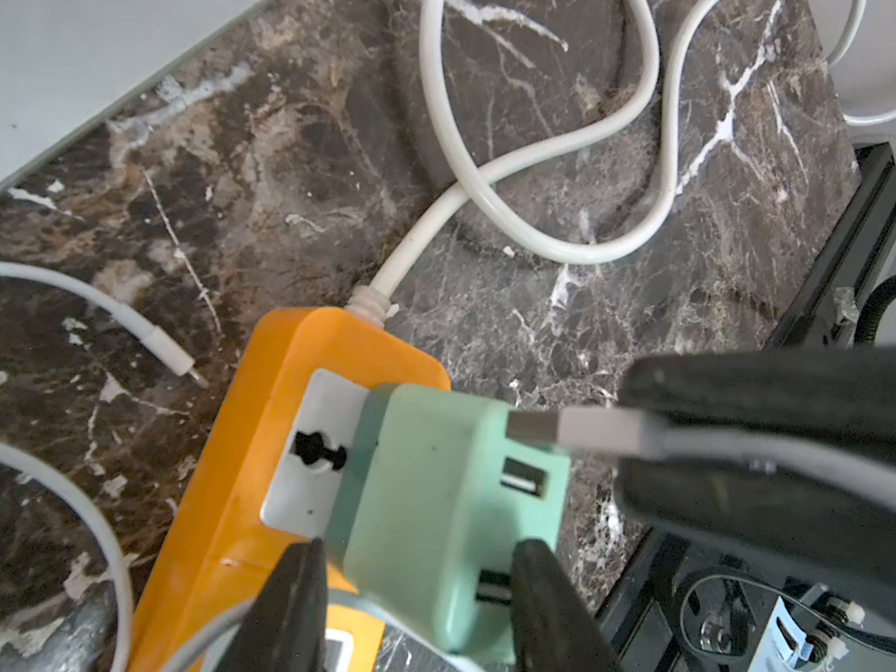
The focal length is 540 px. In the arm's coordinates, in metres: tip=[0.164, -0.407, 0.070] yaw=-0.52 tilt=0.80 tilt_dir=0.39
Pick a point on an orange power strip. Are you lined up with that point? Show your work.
Orange power strip: at (224, 518)
Spot straight below the gripper: (411, 571)
Gap right in the picture ≈ -0.024 m
Gap up in the picture ≈ 0.004 m
Picture right, in the arm's axes = (cos(yaw), sin(yaw)) = (cos(-0.52), sin(-0.52)) = (0.868, -0.497)
Picture up, in the arm's axes = (-sin(yaw), cos(yaw)) = (0.497, 0.868)
Move = gap right × picture right + gap up × picture up = -0.024 × (0.868, -0.497) + 0.004 × (0.497, 0.868) = (-0.019, 0.015) m
Target = tip + move = (0.164, -0.407) + (-0.019, 0.015) = (0.145, -0.392) m
Length of the move = √((-0.019)² + 0.015²) = 0.024 m
Lined up (within 0.02 m)? 0.024 ≥ 0.02, so no
